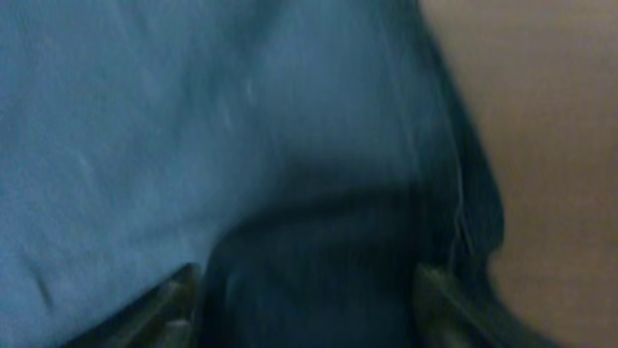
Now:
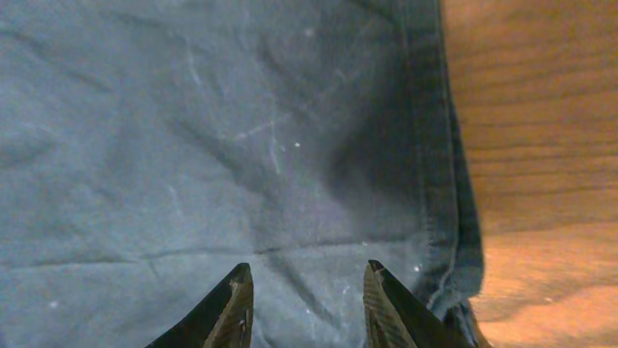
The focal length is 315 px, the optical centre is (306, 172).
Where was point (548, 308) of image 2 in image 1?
out of view
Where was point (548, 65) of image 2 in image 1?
out of view
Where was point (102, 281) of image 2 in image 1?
out of view
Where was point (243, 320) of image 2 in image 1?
on the gripper
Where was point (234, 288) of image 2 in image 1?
on the gripper
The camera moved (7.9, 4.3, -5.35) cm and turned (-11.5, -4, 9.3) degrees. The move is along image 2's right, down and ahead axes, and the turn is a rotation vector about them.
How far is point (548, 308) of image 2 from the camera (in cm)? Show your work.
Match in image 1: out of view, so can't triangulate
Estimated depth: about 13.0 cm
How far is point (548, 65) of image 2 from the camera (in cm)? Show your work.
Match in image 1: out of view, so can't triangulate
Estimated depth: about 12.6 cm
